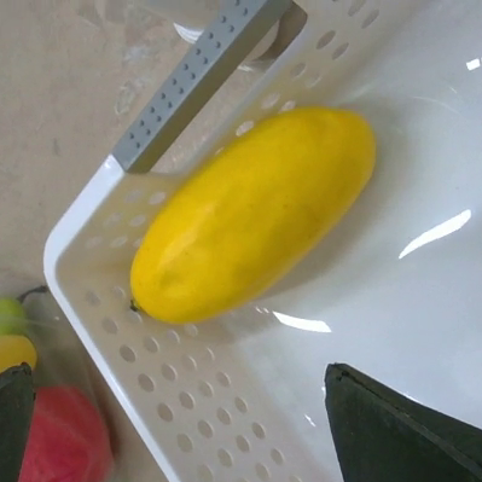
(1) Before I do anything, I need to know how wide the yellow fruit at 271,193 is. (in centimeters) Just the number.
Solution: 5.2
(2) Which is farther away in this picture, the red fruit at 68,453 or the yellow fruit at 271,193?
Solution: red fruit
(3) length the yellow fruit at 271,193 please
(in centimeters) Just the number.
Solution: 11.4
